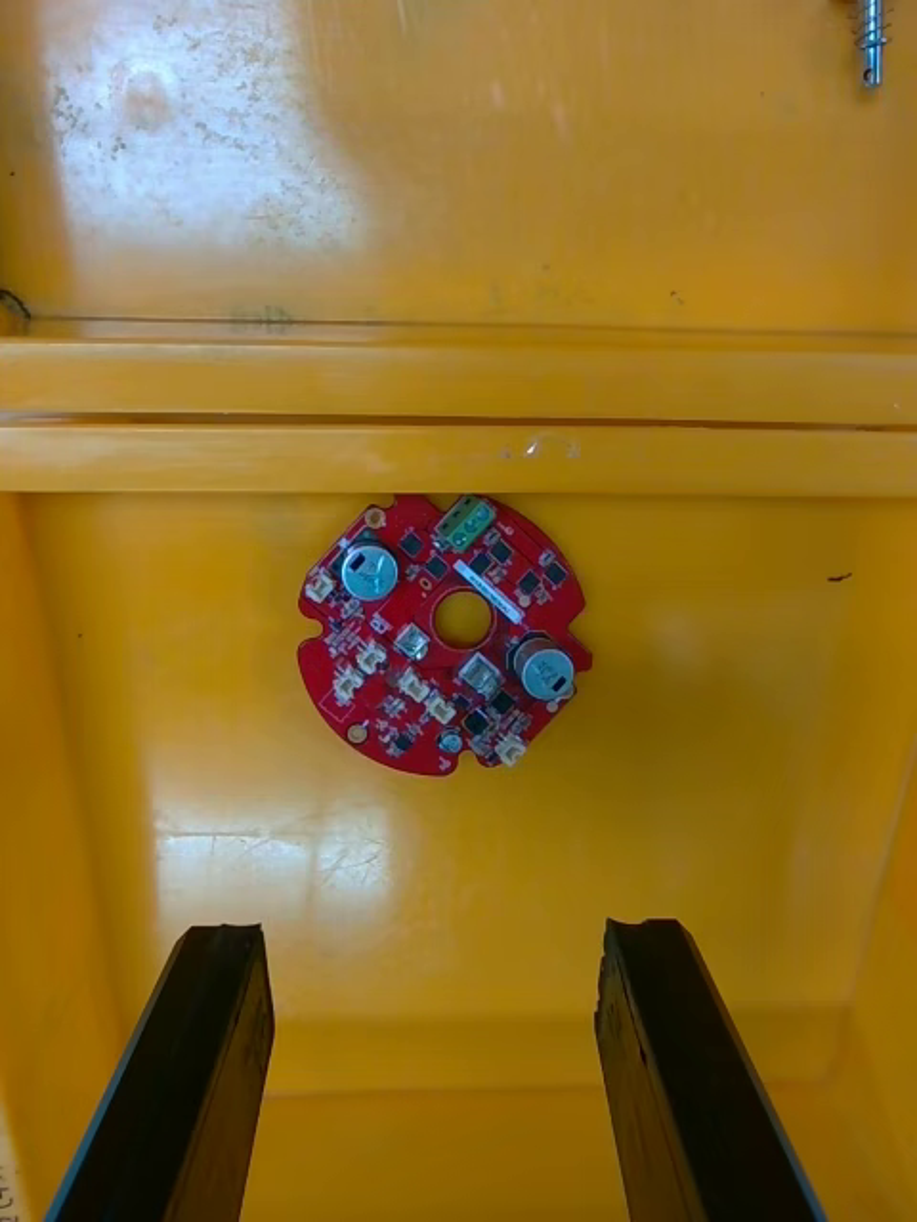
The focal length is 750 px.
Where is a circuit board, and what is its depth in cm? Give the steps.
Pixel: (381, 669)
Endpoints: (348, 740), (533, 527)
Apparent span = sqrt((533 - 348)^2 + (740 - 527)^2) = 282 px
True span ≈ 9.0 cm
Depth = focal length * true span / apparent span = 750 * 9.0 / 282 = 23.9 cm
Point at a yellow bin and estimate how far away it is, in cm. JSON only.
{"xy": [688, 308], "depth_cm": 21.8}
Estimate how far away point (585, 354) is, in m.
0.16
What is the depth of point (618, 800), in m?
0.27
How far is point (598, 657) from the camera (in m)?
0.25
